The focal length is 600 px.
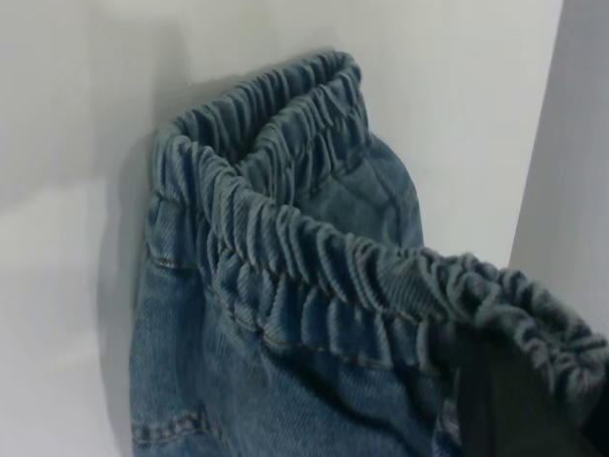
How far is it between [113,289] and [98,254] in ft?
0.053

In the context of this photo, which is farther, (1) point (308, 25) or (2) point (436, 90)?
(2) point (436, 90)

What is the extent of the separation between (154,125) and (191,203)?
3.4 cm

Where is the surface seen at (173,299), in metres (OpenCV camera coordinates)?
(-0.042, 0.023, 0.192)

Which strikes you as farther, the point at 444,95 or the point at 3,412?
the point at 444,95

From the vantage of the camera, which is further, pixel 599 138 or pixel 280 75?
pixel 599 138

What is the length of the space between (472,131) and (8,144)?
25.9 centimetres

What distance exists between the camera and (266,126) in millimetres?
216

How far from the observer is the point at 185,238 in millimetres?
191

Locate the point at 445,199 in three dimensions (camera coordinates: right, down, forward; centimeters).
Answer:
(8.5, -1.8, 36.2)

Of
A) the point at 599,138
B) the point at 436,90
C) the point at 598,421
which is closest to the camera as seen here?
the point at 598,421

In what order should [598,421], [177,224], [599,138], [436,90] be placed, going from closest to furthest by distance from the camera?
[598,421] → [177,224] → [436,90] → [599,138]

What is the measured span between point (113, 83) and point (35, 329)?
3.36 inches

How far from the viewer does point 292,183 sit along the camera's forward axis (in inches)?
8.97

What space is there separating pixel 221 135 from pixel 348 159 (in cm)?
6.7

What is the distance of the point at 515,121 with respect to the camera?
392mm

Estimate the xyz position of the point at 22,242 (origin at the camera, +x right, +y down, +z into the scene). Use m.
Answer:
(-0.087, 0.004, 0.187)

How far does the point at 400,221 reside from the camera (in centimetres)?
29.4

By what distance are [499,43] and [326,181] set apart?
0.157 meters

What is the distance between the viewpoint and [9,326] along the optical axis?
0.638ft

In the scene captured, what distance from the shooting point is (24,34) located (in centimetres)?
16.8

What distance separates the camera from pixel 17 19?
0.543ft

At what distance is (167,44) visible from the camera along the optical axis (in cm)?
19.8
